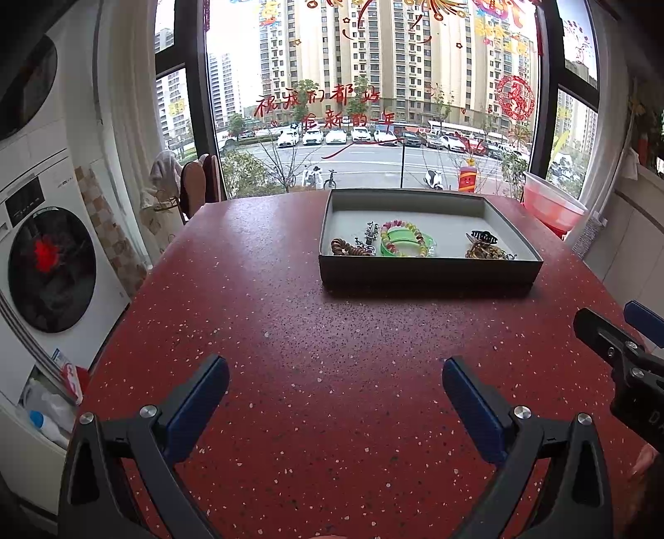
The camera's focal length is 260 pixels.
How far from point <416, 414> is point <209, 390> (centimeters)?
Somewhere around 15.1 cm.
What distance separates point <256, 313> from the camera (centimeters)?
It's 25.8 cm away.
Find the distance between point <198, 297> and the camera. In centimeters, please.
I'd estimate 27.8 cm.
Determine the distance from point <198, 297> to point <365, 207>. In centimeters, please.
I get 30.7 cm.
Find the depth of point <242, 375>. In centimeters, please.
Estimated at 20.1 cm.
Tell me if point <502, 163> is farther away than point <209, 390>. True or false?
true
